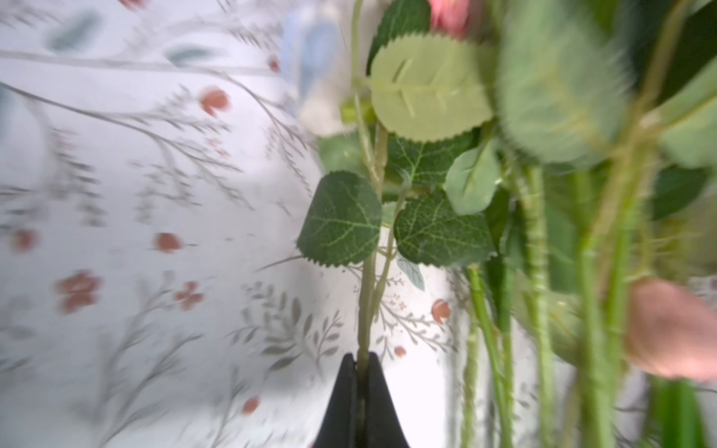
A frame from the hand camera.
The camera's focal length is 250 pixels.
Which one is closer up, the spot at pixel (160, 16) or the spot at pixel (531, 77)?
The spot at pixel (531, 77).

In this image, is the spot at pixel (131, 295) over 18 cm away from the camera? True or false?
False.

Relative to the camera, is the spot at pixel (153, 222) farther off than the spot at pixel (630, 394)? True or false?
False.

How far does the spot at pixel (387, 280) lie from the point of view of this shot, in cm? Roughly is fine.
14 cm.

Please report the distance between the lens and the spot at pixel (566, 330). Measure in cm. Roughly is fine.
13 cm.

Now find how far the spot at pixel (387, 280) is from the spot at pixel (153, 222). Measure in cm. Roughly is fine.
12 cm.

